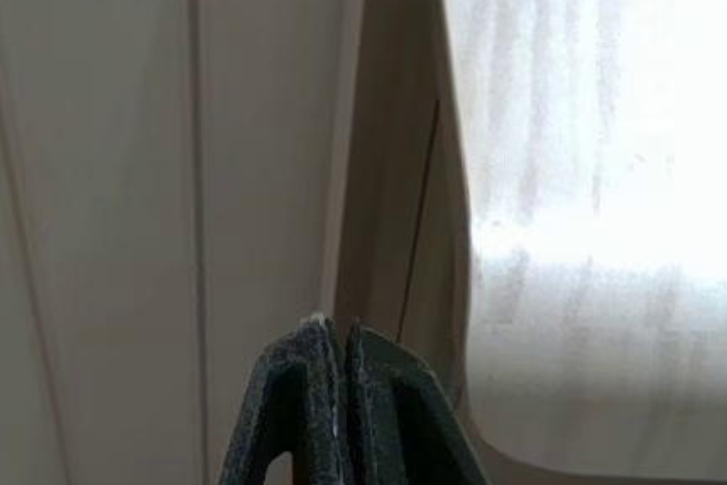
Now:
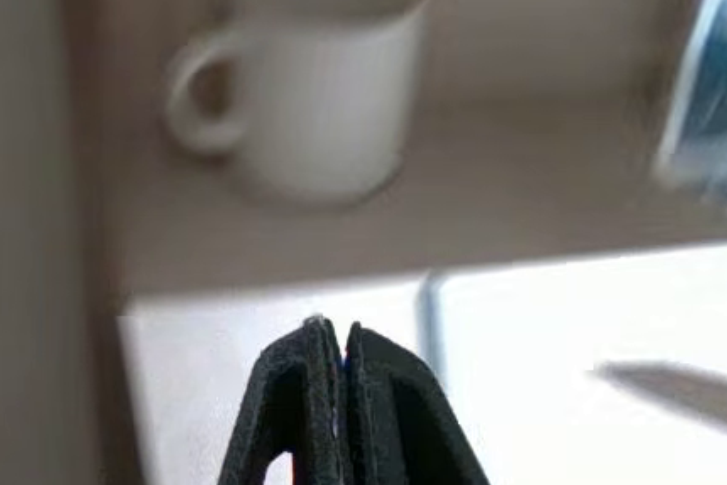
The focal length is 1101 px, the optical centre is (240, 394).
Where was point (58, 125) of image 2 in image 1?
out of view
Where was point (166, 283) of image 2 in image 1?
out of view
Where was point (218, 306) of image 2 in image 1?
out of view
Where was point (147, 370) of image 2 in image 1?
out of view
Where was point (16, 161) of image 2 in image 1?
out of view
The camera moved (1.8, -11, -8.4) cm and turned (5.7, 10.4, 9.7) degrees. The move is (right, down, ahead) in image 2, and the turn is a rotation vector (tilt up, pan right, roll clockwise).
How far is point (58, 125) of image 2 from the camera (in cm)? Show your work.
Match in image 1: out of view, so can't triangulate
Depth by eye ≈ 59.4 cm
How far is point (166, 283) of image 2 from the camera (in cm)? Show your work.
Match in image 1: out of view, so can't triangulate
Depth by eye ≈ 50.4 cm
